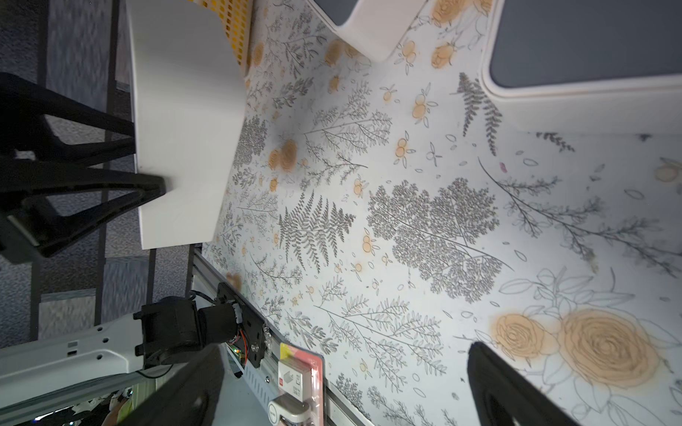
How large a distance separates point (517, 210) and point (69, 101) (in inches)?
12.32

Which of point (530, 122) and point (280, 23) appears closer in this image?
point (530, 122)

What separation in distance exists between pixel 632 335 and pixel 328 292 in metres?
0.24

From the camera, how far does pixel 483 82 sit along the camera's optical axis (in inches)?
5.39

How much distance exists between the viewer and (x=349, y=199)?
28.5 centimetres

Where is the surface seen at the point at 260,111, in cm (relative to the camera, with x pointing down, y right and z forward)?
(-17.1, -14.5, 45.1)

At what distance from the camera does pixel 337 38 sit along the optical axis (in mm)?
312

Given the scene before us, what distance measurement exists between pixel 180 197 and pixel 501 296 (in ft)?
0.83

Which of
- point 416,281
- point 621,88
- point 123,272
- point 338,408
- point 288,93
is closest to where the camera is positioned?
point 621,88

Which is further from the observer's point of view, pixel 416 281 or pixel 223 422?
pixel 223 422

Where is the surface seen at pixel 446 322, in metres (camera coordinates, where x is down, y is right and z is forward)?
(0.083, 0.086, 0.202)

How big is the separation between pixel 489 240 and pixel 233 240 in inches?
18.28

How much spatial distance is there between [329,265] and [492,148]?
202 mm

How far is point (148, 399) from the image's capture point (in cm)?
6.9

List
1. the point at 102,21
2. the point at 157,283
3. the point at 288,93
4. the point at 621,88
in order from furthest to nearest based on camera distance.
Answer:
the point at 157,283
the point at 102,21
the point at 288,93
the point at 621,88

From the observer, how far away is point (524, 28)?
12.4 centimetres

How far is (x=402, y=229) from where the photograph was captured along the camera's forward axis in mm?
235

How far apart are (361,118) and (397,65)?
0.192 feet

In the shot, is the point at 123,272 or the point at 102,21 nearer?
the point at 102,21

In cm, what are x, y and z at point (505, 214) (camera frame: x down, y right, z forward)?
(0.1, 11.8, 17.7)

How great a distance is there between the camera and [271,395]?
38.2 centimetres

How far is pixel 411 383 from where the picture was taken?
0.22 m

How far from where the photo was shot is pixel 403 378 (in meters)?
0.23
